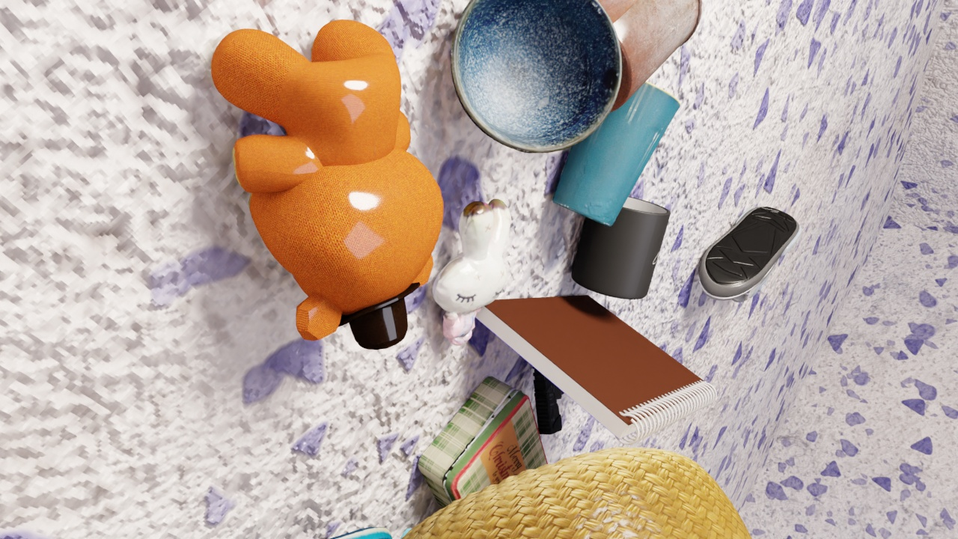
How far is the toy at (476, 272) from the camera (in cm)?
53.5
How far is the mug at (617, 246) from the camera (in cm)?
69.8
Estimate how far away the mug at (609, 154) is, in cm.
60.9
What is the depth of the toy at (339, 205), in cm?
36.3
